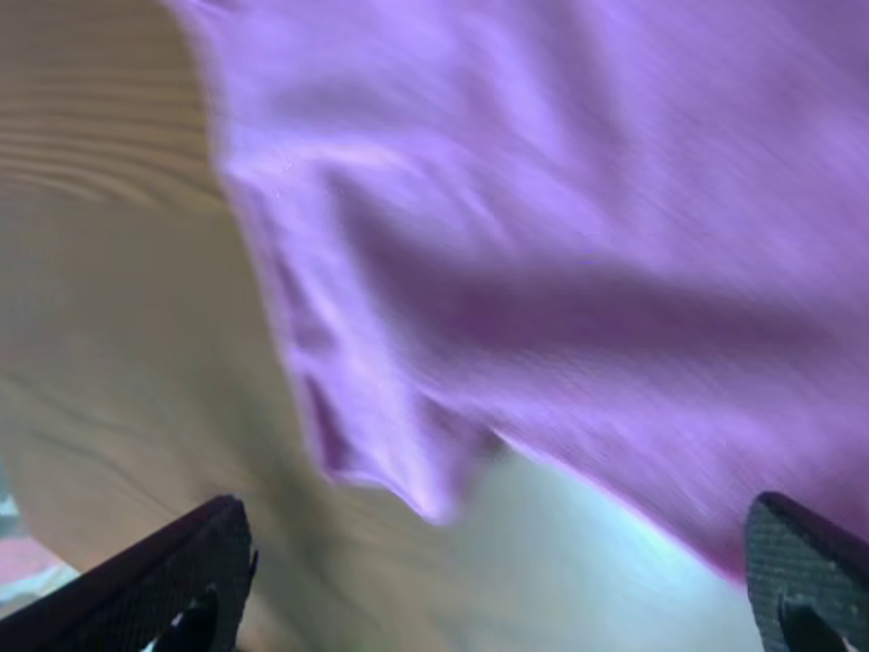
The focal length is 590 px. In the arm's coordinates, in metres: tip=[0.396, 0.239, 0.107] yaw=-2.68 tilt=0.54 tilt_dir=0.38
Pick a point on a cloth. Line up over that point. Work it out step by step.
Cloth: pixel (658, 232)
Going straight down, the gripper lands at: (679, 314)
Error right in the image ~ -0.010 m
Error up in the image ~ 0.025 m
Image right, in the arm's axes = (cos(yaw), sin(yaw)) = (cos(-2.68), sin(-2.68)) = (-0.895, -0.445)
Image up, in the arm's axes = (-sin(yaw), cos(yaw)) = (0.445, -0.895)
Move = error right * image right + error up * image up = -0.010 * (-0.895, -0.445) + 0.025 * (0.445, -0.895) = (0.020, -0.018) m
Target = tip + move = (0.396, 0.239) + (0.020, -0.018) = (0.416, 0.221) m
Distance to move = sqrt(0.020**2 + (-0.018)**2) = 0.027 m
Lined up before moving (within 0.02 m)? 0.027 >= 0.02, so no
